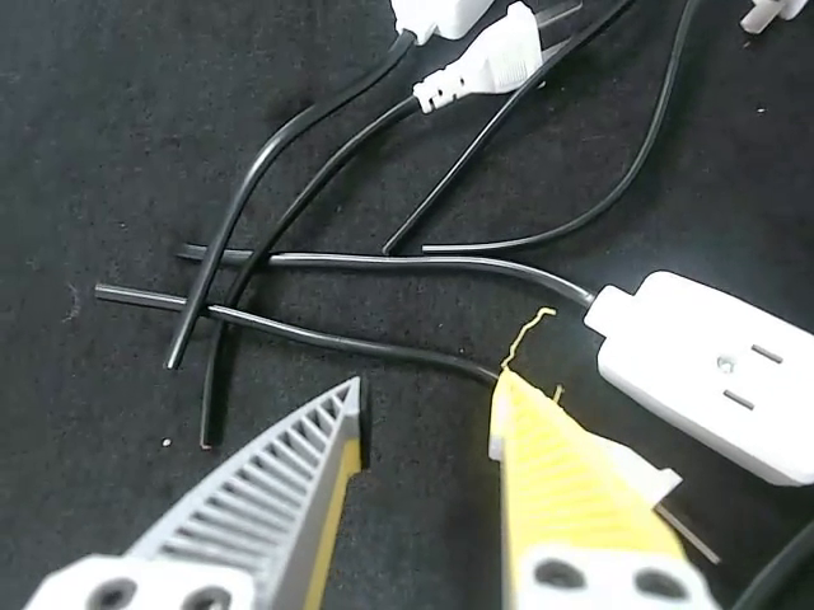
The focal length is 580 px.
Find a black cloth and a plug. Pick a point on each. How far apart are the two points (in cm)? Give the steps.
Black cloth: pixel (140, 104), depth ≈ 21.4 cm
Plug: pixel (707, 361), depth ≈ 13.0 cm
Gap in the image plane ≈ 18.4 cm
Depth gap = 21.4 - 13.0 = 8.4 cm
Total distance = √(gap in the image plane² + depth gap²) = √(18.4² + 8.4²) = 20.2 cm
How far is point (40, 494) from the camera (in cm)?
17.6
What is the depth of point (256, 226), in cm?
18.8
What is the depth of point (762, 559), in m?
0.133
